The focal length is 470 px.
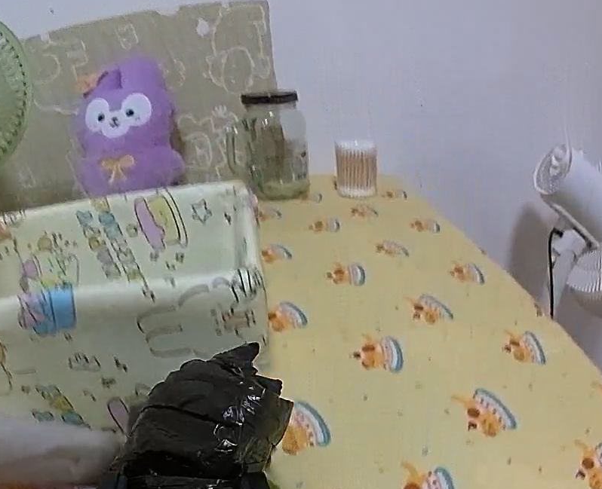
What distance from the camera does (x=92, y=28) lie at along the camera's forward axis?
58.2 cm

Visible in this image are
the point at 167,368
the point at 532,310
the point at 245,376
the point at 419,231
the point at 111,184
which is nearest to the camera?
the point at 245,376

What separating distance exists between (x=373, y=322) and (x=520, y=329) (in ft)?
0.41

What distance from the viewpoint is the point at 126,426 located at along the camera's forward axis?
0.702 feet

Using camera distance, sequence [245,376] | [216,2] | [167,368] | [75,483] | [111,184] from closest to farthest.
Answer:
[245,376] → [75,483] → [167,368] → [111,184] → [216,2]

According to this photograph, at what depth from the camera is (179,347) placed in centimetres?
20.1

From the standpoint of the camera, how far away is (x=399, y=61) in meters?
0.69

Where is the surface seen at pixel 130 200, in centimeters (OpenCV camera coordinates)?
(-11.9, -3.5, 32.0)

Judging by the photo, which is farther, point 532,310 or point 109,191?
point 109,191

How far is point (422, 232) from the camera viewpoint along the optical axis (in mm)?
512

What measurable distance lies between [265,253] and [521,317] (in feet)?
0.80

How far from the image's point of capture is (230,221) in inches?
13.15

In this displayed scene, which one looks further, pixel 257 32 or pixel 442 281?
pixel 257 32

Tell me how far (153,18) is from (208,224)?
1.435 feet

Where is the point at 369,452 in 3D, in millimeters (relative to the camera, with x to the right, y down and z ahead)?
(39, 105, 224)

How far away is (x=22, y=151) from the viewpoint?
0.62 m

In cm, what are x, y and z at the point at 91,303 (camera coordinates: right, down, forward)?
(-8.9, 2.3, 18.4)

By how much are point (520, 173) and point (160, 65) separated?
62.9cm

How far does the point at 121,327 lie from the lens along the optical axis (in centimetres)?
19.1

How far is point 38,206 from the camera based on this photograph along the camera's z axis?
658mm

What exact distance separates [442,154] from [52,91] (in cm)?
61.4

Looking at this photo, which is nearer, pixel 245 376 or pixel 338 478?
pixel 245 376

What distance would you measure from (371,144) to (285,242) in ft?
0.73
